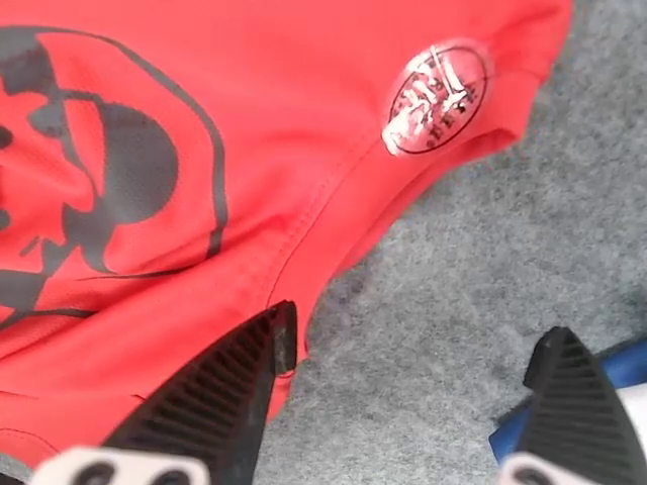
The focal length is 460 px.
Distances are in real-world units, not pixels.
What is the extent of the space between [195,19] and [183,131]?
3.3 centimetres

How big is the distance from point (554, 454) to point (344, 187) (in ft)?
0.31

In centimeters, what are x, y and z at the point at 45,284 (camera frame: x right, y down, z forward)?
(-10.3, 1.7, 17.5)

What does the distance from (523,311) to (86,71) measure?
0.572 feet

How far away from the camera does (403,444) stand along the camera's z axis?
216 mm

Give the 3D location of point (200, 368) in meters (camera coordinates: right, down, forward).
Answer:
(-0.025, 0.028, 0.099)

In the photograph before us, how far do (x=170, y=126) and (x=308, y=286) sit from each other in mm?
70

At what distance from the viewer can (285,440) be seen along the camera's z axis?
21.9 centimetres

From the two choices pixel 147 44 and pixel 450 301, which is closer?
pixel 147 44

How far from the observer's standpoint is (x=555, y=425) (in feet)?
0.27

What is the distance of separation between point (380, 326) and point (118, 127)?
0.394ft

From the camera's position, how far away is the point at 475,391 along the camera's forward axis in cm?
19.8

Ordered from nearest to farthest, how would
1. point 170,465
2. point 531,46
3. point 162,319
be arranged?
point 170,465 → point 531,46 → point 162,319

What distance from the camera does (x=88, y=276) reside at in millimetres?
172

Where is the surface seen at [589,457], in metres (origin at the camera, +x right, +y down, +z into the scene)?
(0.045, 0.036, 0.076)

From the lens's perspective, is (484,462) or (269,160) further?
(484,462)

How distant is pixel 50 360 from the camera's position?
182mm

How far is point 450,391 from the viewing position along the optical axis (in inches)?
7.84

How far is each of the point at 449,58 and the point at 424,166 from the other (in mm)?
32

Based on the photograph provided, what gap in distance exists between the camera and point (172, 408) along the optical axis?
0.285ft

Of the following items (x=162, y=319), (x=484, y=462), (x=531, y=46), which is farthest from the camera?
(x=484, y=462)

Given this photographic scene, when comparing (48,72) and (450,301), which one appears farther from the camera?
(450,301)

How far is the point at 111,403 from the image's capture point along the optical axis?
0.20 m
